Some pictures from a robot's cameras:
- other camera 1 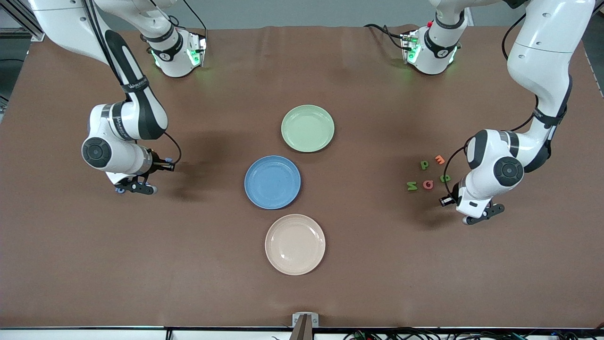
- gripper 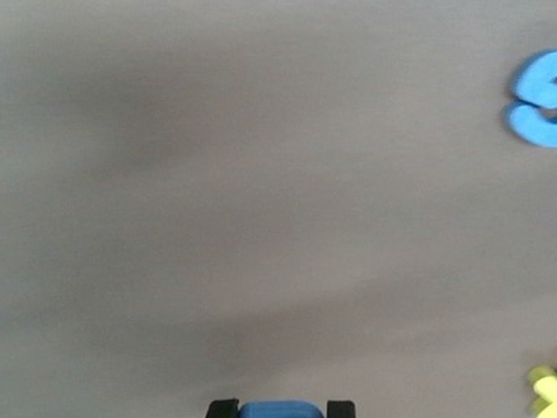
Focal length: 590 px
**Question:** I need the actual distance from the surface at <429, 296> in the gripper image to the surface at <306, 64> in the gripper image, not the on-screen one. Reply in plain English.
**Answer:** I'd say 0.097 m.

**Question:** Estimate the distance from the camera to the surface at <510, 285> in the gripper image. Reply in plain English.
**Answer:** The camera is 0.216 m from the surface at <510, 285> in the gripper image.

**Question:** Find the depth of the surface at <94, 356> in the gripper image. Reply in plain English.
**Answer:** Approximately 0.226 m.

